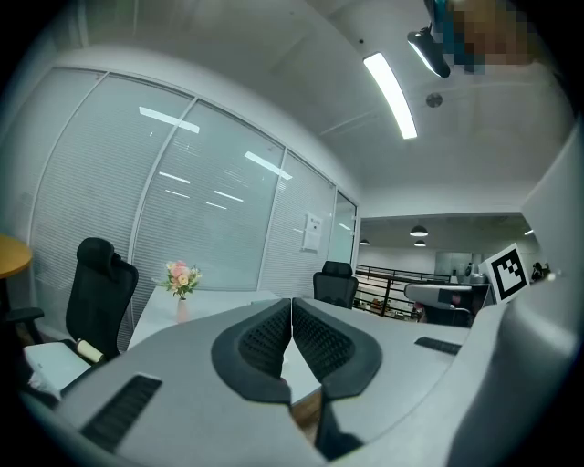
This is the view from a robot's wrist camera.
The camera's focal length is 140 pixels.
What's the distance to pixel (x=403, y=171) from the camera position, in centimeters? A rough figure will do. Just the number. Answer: 258
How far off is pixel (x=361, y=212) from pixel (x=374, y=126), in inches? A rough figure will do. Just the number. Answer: 74
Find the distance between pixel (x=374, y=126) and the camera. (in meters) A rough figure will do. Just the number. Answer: 2.07
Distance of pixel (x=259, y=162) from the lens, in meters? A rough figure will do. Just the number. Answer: 1.38
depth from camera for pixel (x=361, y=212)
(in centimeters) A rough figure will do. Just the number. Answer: 306
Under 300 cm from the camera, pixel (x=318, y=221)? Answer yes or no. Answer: yes
